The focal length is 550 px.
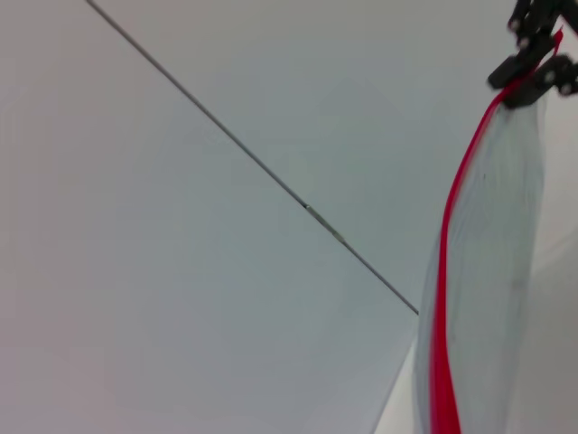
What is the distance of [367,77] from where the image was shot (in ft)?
1.517

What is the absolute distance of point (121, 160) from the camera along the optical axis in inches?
13.44

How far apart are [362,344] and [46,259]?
263mm

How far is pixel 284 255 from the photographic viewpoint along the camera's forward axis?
41.4cm

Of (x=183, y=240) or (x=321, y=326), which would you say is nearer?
(x=183, y=240)

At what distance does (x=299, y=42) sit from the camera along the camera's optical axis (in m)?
0.418

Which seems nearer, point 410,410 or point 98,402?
point 98,402

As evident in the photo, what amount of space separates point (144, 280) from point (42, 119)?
113 mm

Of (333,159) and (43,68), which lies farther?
(333,159)

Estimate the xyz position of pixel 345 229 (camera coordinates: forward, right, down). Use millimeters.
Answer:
(452, 51, 8)

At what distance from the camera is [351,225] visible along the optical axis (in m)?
0.456

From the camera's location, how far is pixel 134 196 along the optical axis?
13.63 inches

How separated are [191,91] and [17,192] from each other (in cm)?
12.5

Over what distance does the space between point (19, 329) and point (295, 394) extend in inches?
8.08

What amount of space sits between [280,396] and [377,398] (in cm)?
10.6

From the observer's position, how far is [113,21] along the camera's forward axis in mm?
336

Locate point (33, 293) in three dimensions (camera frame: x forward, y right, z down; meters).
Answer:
(0.316, -0.142, 0.042)

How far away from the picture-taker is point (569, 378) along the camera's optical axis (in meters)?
0.391

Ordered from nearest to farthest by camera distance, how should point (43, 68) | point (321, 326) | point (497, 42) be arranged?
point (43, 68)
point (321, 326)
point (497, 42)

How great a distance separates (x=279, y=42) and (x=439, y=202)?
8.76 inches

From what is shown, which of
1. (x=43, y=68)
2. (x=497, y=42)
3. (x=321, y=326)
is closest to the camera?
(x=43, y=68)

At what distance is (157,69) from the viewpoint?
35.3 cm

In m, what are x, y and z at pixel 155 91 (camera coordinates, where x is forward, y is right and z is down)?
(0.352, -0.081, -0.081)
